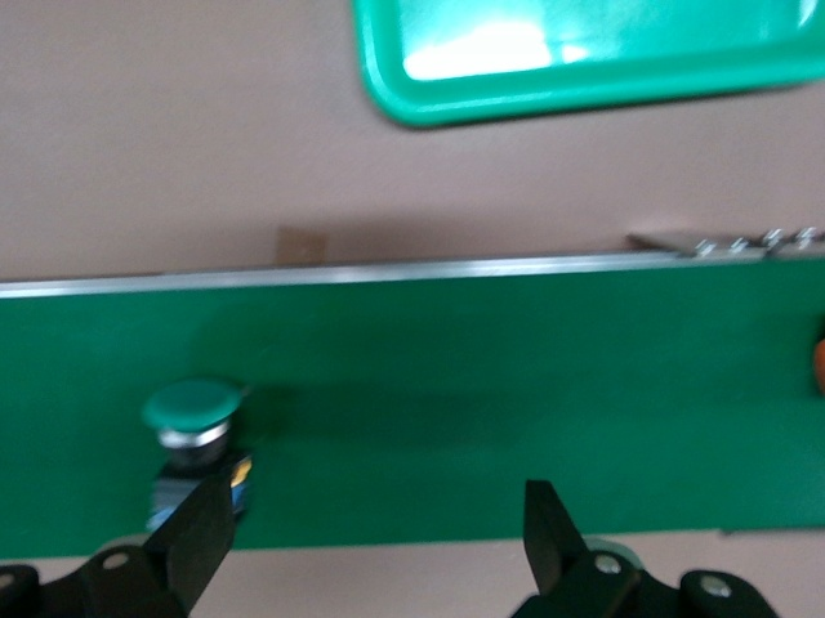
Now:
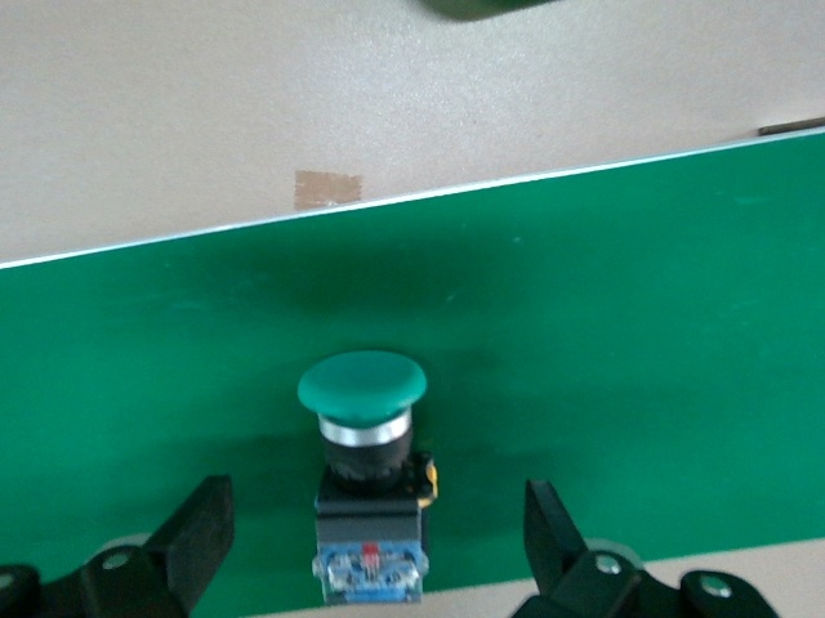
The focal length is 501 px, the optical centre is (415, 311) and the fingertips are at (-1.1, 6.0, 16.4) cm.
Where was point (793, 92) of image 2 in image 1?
[656, 208]
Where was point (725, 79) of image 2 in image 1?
[606, 194]
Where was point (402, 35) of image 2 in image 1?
[370, 137]
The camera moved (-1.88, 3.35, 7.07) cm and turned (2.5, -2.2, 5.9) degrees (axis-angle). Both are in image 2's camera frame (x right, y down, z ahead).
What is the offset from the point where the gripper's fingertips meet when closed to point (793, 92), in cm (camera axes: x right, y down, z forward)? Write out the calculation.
In image 1: (656, 208)
Lens distortion: small
Corrected for the turn = (656, 208) rotated by (-2.5, 2.2, -5.9) degrees = (667, 203)
Parallax in x = 667 - 793 = -126 px
Pixels from centre = 667 - 415 = 252 px
Depth = (focal length × move right - pixels from centre × move ahead) / parallax = (501 × (-1.88) - 252 × 7.07) / (-126) = (-941.88 - 1781.64) / (-126) = -2723.52 / (-126) = 21.6 cm
Right of the camera ≈ 16.5 cm
Down from the camera ≈ -9.6 cm
Offset = (right, down, depth) - fingertips = (16.5, -9.6, 21.6) - (-1.1, 6.0, 16.4) = (17.6, -15.6, 5.2) cm
Would the fingertips close on that exact spot? no
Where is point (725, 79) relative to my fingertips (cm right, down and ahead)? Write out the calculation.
In image 1: (606, 194)
Lens distortion: small
Corrected for the turn = (606, 194) rotated by (-2.5, 2.2, -5.9) degrees = (614, 195)
Parallax in y = 195 - 79 = 116 px
Pixels from centre = 195 - 311 = -116 px
Depth = (focal length × move down - pixels from centre × move ahead) / parallax = (501 × 3.35 - (-116) × 7.07) / 116 = (1678.35 - (-820.12)) / 116 = 2498.47 / 116 = 21.5 cm
Right of the camera ≈ 13.4 cm
Down from the camera ≈ -10.2 cm
Offset = (right, down, depth) - fingertips = (13.4, -10.2, 21.5) - (-1.1, 6.0, 16.4) = (14.5, -16.2, 5.1) cm
Would the fingertips close on that exact spot? no
